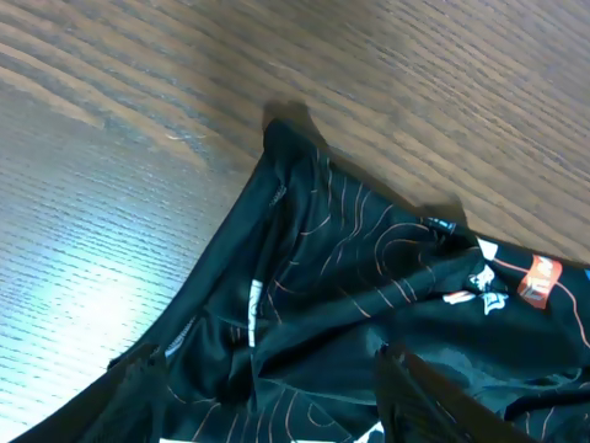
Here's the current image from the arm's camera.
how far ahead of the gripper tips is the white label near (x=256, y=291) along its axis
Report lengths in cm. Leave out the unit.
12.0

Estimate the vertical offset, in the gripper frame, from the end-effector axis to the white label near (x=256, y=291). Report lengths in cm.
down: 6.6

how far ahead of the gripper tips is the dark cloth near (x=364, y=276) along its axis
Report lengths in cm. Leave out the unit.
13.2

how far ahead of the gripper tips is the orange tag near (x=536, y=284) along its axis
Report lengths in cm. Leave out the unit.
16.2

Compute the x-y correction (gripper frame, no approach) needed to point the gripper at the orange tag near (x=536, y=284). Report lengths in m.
right: 0.188, then down: 0.091

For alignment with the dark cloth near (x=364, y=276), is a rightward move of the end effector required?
Yes

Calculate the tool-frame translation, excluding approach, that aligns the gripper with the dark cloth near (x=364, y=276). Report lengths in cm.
right: 5.6, then down: 6.3

